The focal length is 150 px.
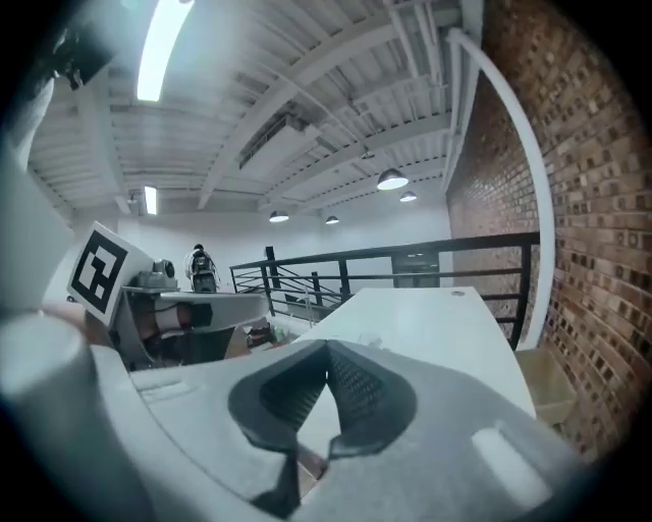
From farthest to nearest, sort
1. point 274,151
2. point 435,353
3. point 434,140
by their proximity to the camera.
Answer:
point 434,140
point 274,151
point 435,353

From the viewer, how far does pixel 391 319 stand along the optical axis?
1.688 feet

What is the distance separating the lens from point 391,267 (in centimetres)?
621.9

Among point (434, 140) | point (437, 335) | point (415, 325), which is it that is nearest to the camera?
point (437, 335)

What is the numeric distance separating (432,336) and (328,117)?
7.966 feet

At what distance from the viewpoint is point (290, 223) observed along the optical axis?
19.503 ft

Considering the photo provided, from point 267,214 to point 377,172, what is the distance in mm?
3875

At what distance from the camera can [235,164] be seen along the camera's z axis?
99.90 inches

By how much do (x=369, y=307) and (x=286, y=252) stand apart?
5.381 m

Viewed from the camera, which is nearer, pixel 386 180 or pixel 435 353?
pixel 435 353

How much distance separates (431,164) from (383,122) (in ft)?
7.673

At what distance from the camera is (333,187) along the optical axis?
194.70 inches

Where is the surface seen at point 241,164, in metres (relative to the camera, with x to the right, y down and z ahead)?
(-1.529, -1.734, 2.284)

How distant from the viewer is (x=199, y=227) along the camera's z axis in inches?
135.01

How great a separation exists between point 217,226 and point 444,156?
6.571m

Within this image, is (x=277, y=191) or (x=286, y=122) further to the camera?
(x=277, y=191)

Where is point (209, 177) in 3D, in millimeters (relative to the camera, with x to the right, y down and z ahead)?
(-2401, -1703, 2455)

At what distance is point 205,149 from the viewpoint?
1.789m

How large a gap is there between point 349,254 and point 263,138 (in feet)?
7.244

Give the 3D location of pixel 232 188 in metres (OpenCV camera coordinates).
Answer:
(-2.518, -1.955, 3.499)

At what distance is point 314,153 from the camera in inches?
109.76

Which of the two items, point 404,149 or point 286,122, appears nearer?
point 286,122

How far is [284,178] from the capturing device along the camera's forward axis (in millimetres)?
3712
